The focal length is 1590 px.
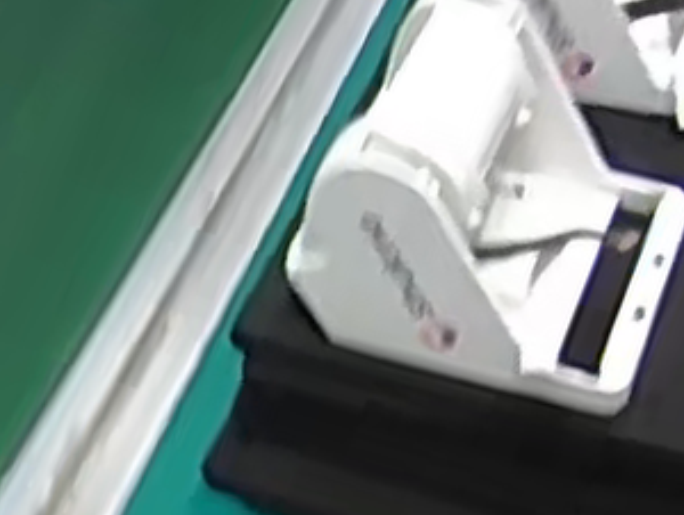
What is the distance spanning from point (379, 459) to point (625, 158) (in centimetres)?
12.7

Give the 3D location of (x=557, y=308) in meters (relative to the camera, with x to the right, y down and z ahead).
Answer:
(0.062, 0.015, 0.453)

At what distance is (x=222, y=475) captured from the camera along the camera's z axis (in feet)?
1.713

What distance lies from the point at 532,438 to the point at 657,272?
66mm

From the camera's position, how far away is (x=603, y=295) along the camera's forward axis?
45.2 centimetres

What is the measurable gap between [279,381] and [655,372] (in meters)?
0.115

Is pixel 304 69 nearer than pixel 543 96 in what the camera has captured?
No

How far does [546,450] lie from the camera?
1.544ft

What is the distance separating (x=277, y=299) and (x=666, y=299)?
0.118 metres

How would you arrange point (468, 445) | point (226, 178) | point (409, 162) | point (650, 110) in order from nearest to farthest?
point (409, 162) < point (468, 445) < point (650, 110) < point (226, 178)

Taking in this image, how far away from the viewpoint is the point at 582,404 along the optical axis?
459 mm

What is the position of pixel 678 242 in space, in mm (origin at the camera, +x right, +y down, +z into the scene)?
(105, -5, 496)

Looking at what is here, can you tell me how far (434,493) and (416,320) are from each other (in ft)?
0.207

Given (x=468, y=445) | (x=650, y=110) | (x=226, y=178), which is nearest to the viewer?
(x=468, y=445)

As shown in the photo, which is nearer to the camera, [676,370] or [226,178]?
[676,370]

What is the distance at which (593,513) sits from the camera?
475mm

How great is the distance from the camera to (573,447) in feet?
1.528

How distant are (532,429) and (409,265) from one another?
0.064 m

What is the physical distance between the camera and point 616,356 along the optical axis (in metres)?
0.466

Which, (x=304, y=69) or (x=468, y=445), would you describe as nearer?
(x=468, y=445)

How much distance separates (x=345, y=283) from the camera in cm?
46.6

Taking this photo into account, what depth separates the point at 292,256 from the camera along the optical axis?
0.468 m

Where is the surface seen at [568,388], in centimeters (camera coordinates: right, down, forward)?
(6.6, 3.8, 45.8)
